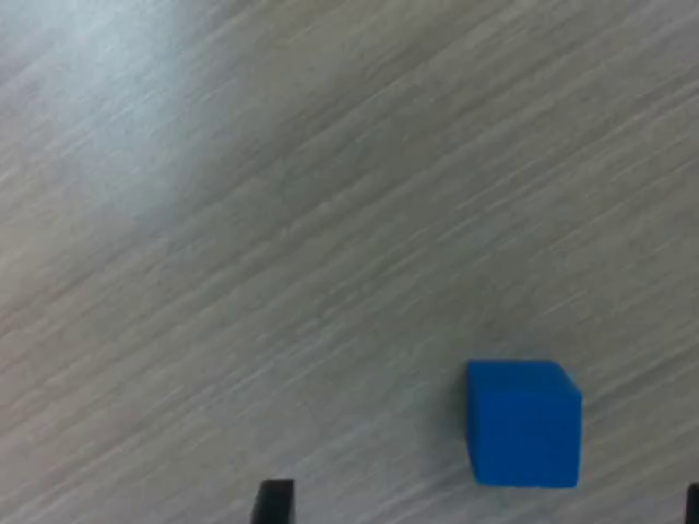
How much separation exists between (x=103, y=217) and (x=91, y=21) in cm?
5.3

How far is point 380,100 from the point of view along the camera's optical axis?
0.592ft

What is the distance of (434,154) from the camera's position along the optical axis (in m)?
0.182

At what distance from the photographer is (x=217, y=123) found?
184mm

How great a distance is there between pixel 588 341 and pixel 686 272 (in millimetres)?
32

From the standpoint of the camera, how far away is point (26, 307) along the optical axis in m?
0.195

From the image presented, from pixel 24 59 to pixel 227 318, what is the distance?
0.089m

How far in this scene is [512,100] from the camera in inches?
7.03

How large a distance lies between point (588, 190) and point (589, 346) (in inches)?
1.72

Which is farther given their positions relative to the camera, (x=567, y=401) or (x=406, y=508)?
(x=406, y=508)

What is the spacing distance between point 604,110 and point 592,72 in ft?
0.034

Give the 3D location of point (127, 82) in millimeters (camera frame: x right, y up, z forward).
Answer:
(-60, 49, 183)

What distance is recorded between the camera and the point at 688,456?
19.3 cm

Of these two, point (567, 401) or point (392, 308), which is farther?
point (392, 308)

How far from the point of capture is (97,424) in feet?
0.656

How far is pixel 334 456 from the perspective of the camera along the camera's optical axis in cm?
19.8

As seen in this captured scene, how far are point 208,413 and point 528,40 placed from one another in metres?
0.137

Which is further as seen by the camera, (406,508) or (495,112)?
(406,508)

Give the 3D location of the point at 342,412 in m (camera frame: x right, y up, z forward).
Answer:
(-0.002, -0.043, 0.196)

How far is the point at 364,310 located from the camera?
0.190m

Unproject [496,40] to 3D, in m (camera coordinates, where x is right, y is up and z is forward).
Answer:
(0.039, 0.059, 0.176)
